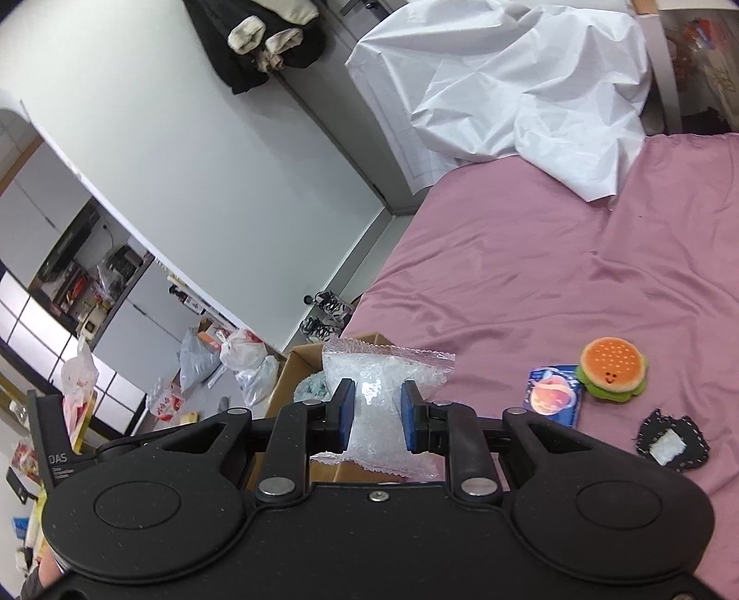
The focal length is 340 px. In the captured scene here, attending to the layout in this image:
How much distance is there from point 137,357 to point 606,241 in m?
2.668

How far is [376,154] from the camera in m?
1.501

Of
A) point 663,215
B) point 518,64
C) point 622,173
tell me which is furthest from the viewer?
point 518,64

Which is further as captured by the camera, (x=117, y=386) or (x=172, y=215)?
(x=117, y=386)

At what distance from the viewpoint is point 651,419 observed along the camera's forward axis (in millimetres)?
197

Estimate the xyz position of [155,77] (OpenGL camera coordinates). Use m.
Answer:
(-0.900, 0.913, -0.943)

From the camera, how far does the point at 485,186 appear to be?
559mm

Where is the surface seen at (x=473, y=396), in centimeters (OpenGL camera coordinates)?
(9.8, -9.6, -34.0)

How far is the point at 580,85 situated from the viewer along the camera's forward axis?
0.460 m

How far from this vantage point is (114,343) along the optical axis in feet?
6.263

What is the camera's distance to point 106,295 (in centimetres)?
191.2

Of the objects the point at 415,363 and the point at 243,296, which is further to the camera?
the point at 243,296

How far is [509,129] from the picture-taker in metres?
0.567

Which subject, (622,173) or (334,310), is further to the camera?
(334,310)

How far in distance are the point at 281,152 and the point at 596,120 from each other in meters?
1.283

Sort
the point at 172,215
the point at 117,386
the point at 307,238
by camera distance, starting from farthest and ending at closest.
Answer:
the point at 117,386 → the point at 307,238 → the point at 172,215

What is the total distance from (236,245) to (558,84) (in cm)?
125.2

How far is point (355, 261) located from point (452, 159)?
3.332 feet

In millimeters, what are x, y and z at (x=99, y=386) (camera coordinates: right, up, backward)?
(-2352, -696, -2138)

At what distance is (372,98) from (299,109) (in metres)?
0.864

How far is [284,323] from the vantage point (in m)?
1.490

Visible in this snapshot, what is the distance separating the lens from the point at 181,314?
2.220 m

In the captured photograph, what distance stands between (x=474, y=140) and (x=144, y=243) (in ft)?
3.978
